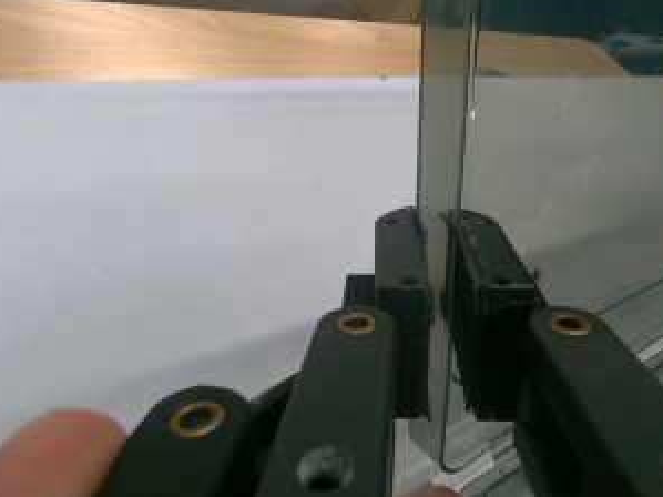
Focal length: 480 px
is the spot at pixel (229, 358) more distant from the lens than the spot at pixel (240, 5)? no
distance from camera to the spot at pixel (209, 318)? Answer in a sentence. The camera is 6.3 inches from the spot at pixel (209, 318).
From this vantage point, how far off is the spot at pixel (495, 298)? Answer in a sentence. I'd estimate 2.9 inches.
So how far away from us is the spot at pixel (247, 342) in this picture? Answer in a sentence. The depth is 6.2 inches.
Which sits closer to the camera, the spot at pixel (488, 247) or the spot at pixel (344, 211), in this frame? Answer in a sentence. The spot at pixel (488, 247) sits closer.
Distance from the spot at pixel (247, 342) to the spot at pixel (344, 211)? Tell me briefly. approx 3.0 inches
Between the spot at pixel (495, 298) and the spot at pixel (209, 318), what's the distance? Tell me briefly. approx 4.2 inches
